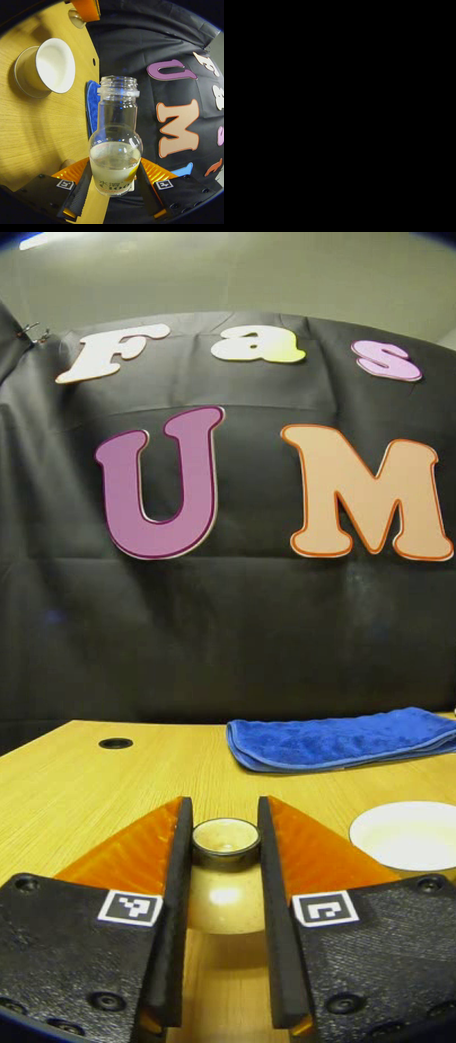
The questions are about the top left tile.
Q1. please estimate depth for the surface at (106, 91)
(Unit: inches)
A1. 3.3 inches.

Q2. Would you say the surface at (197, 101) or the surface at (122, 40) is farther from the camera?
A2. The surface at (122, 40).

Q3. Report the depth value at the surface at (148, 77). (Unit: inches)
A3. 22.8 inches.

Q4. Compute the depth of the surface at (116, 96) in camera coordinates. (Unit: inches)
A4. 3.3 inches.

Q5. Depth-wise, which is further back, the surface at (108, 55) or the surface at (108, 92)?
A5. The surface at (108, 55).

